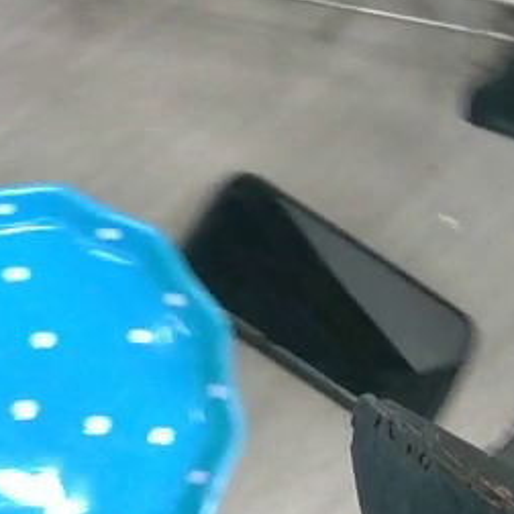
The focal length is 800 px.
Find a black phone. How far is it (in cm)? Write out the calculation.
Location: (337, 315)
Edge pixels: (198, 222), (450, 390)
Apparent size = √((450 - 198)² + (390 - 222)²) = 303 px
Actual size ≈ 14.8 cm
Depth = focal length · actual size / apparent size = 800 · 14.8 / 303 = 39.1 cm
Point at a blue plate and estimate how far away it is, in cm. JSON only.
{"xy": [56, 349], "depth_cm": 36.4}
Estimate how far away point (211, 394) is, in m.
0.364
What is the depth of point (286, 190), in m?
0.414
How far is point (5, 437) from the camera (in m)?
0.350
